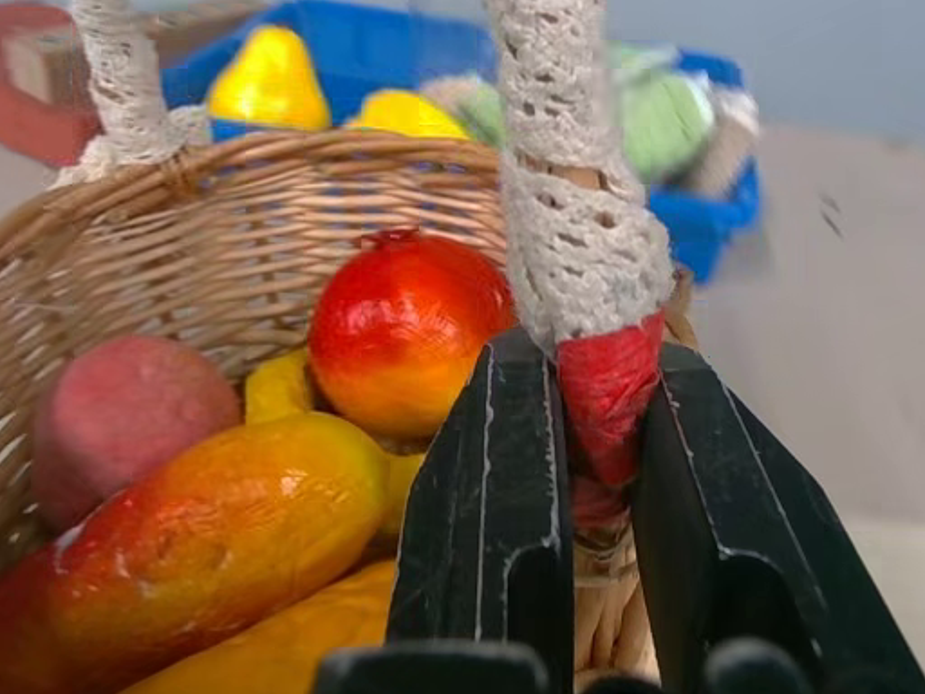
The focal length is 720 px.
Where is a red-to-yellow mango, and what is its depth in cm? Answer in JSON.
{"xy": [179, 532], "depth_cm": 16.3}
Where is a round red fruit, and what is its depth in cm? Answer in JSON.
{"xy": [407, 329], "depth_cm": 21.3}
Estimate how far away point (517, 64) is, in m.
0.07
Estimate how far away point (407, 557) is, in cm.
6.0
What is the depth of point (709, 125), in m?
0.40
